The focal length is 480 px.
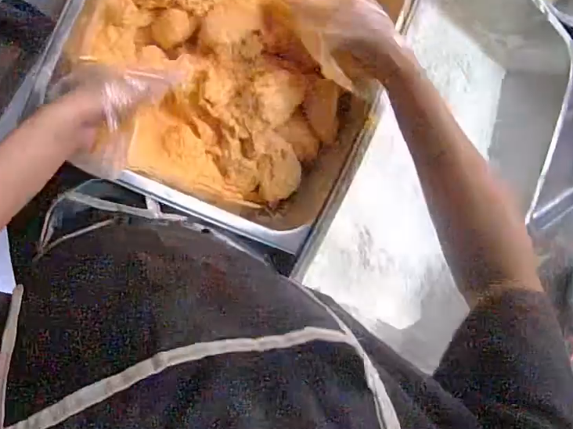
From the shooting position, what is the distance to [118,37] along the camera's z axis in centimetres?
48.6

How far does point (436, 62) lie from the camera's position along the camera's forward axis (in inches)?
25.17

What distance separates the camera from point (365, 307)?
694 millimetres

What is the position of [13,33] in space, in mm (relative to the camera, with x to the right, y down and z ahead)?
(-314, -213, 467)

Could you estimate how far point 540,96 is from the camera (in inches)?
29.41

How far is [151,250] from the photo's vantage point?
0.406m

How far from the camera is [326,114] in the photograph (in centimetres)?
52.8

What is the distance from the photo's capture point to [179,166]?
1.681 ft

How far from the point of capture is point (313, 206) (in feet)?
1.689

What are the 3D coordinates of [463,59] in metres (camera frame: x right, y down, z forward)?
(0.274, -0.219, 0.658)

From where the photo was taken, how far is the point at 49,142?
34.2 centimetres
